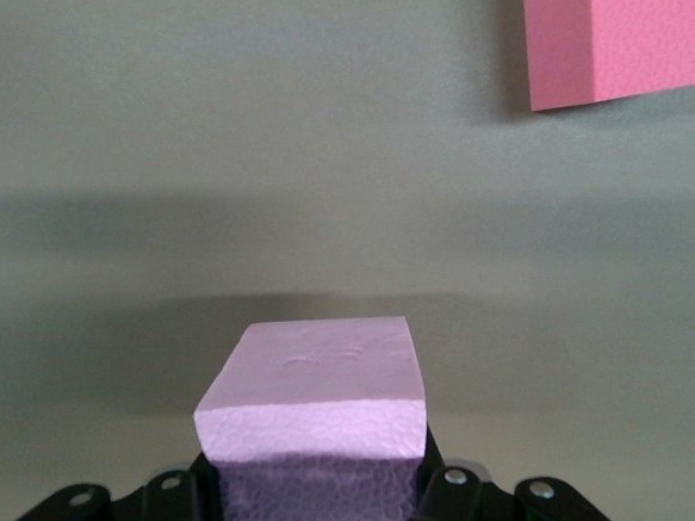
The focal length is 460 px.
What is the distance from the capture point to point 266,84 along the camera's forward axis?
22.4 cm

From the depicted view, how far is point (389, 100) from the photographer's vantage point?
0.225 metres

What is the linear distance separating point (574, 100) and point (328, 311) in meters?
0.154

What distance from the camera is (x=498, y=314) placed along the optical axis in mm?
252

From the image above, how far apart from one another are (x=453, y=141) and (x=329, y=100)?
65 millimetres

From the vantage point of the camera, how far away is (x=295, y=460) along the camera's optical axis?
114 mm

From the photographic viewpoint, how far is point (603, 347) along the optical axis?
0.846 feet

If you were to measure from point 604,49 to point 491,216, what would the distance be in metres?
0.093

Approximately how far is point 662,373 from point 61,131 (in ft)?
1.151

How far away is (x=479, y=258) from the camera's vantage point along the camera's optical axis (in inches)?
9.64

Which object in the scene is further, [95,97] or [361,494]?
[95,97]

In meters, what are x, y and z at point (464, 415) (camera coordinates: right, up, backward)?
(0.068, -0.091, -0.267)

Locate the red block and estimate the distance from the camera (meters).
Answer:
[624, 35], 0.165 meters

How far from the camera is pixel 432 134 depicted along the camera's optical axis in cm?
22.9

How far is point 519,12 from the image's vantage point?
8.48 inches

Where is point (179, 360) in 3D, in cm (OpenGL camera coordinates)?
(-9.3, -5.6, -25.8)

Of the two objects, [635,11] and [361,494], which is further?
[635,11]

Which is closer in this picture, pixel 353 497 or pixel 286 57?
pixel 353 497

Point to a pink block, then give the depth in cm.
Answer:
[320, 415], 11.2 cm
